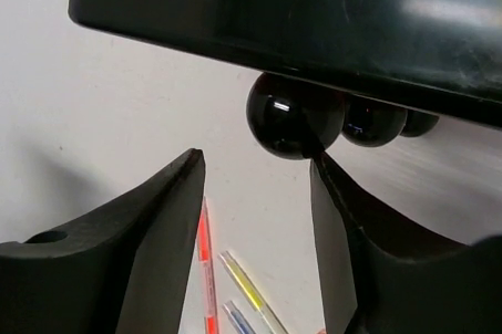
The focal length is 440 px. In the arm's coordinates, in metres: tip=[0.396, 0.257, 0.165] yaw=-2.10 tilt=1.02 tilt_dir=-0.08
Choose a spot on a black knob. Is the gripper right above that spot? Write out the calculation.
Black knob: pixel (295, 116)
Going straight down, the gripper lands at: (403, 138)
Offset right in the picture: about 0.019 m (measured parallel to the ground, though from here the point appears left of the landing spot)
Offset up in the picture: about 0.016 m
Picture right, in the arm's axes = (cos(yaw), sin(yaw)) = (cos(-2.10), sin(-2.10)) = (-0.505, -0.863)
Picture up, in the arm's axes = (-sin(yaw), cos(yaw)) = (0.863, -0.505)
Move = offset right * picture right + offset up * picture up = 0.019 * (-0.505, -0.863) + 0.016 * (0.863, -0.505) = (0.004, -0.024) m
New position = tip + move = (0.396, 0.257) + (0.004, -0.024) = (0.400, 0.233) m
Distance to move = sqrt(0.004^2 + (-0.024)^2) = 0.024 m
Lined up (within 0.02 m)? 0.024 >= 0.02, so no
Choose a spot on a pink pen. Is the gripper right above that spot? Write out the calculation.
Pink pen: pixel (206, 272)
Going straight down, the gripper lands at: (403, 138)
Offset right in the picture: about -0.169 m
Offset up in the picture: about -0.122 m
Picture right, in the arm's axes = (cos(yaw), sin(yaw)) = (cos(-2.10), sin(-2.10)) = (-0.505, -0.863)
Picture up, in the arm's axes = (-sin(yaw), cos(yaw)) = (0.863, -0.505)
Move = offset right * picture right + offset up * picture up = -0.169 * (-0.505, -0.863) + (-0.122) * (0.863, -0.505) = (-0.020, 0.207) m
New position = tip + move = (0.396, 0.257) + (-0.020, 0.207) = (0.376, 0.464) m
Distance to move = sqrt((-0.020)^2 + 0.207^2) = 0.208 m
Lined up (within 0.02 m)? 0.208 >= 0.02, so no
